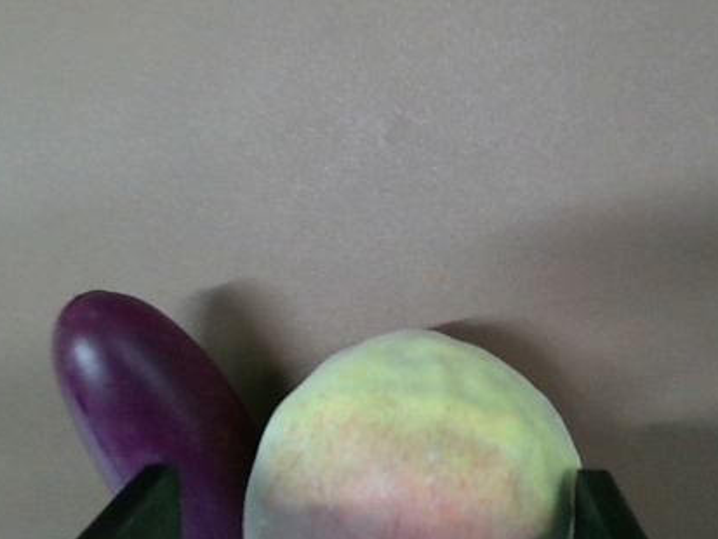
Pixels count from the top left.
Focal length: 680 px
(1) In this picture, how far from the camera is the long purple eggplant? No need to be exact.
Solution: approximately 17 cm
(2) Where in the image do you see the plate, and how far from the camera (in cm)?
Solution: not in this picture
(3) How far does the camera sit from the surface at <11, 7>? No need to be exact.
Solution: approximately 23 cm
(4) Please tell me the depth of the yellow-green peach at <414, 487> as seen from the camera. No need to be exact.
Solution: approximately 13 cm
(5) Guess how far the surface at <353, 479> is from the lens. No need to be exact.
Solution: approximately 13 cm
